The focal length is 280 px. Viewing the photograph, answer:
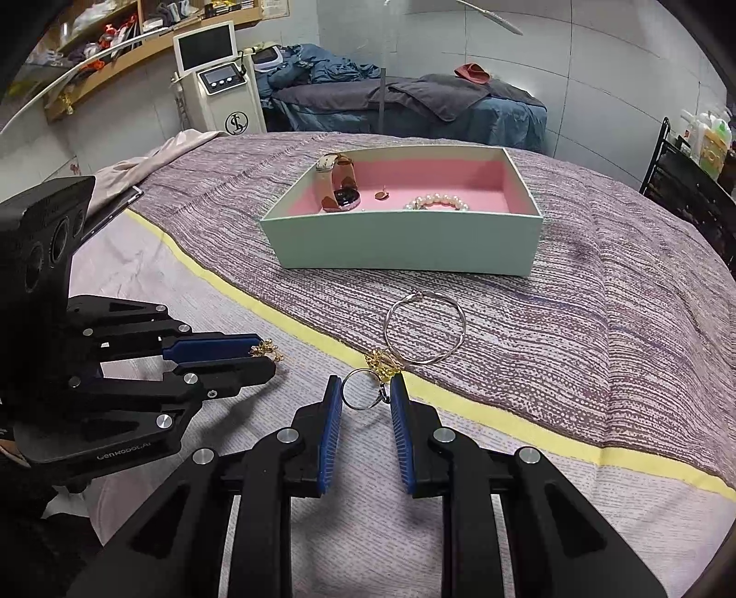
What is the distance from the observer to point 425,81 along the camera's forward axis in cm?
71.2

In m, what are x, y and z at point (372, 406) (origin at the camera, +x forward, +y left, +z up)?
(0.137, -0.003, -0.049)

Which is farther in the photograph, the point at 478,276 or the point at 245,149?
the point at 245,149

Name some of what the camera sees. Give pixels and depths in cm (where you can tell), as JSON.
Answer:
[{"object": "box", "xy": [400, 244], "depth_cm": 18.4}, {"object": "ring", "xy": [362, 389]}]

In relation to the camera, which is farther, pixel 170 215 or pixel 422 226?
pixel 170 215

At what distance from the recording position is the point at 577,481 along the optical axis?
3.37 inches

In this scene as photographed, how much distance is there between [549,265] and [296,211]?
219 millimetres

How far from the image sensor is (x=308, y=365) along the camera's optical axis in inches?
6.29

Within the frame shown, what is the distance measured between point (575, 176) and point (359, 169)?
0.291 m

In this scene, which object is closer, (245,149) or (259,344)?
(259,344)

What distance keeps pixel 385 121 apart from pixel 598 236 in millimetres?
828

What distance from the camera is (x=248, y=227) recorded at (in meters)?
0.288

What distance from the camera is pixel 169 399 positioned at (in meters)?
0.089

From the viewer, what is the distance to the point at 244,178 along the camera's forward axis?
37.1 centimetres

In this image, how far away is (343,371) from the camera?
6.11 inches

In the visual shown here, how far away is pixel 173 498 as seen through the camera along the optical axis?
0.046m

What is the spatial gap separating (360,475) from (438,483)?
0.065 metres

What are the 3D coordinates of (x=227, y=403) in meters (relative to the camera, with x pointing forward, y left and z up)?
(0.146, 0.083, -0.055)
